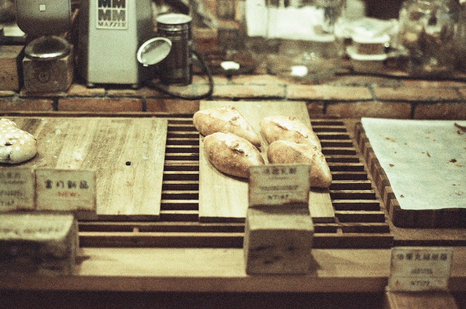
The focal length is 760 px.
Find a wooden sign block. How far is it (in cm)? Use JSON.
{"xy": [278, 240], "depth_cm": 106.5}
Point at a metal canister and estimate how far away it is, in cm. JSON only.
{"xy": [178, 50], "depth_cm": 147.3}
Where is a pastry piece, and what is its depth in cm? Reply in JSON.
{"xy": [225, 123], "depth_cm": 130.9}
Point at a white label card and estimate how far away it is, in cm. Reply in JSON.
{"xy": [420, 269], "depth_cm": 107.5}
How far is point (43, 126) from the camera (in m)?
1.361
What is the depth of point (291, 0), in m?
1.664
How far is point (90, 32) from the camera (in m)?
1.443
